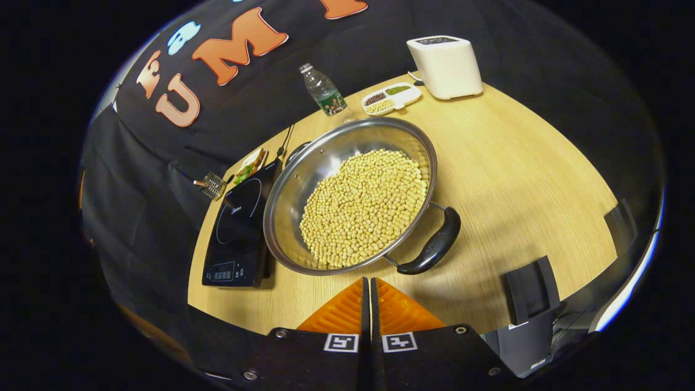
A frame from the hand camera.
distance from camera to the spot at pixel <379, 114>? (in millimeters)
From the look of it, the spot at pixel <379, 114> is 398 mm from the camera.
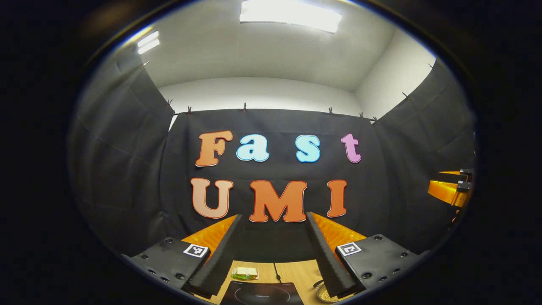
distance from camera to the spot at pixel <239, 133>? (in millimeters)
From the look of it, the spot at pixel <239, 133> is 999 mm from the camera.
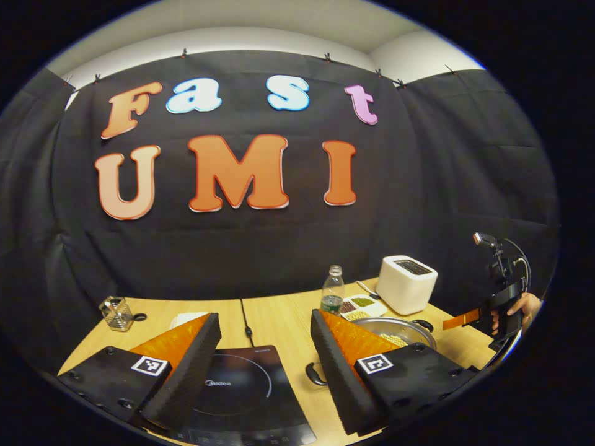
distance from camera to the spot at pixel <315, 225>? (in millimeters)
From the look of it, the spot at pixel <315, 225> is 735 mm from the camera.
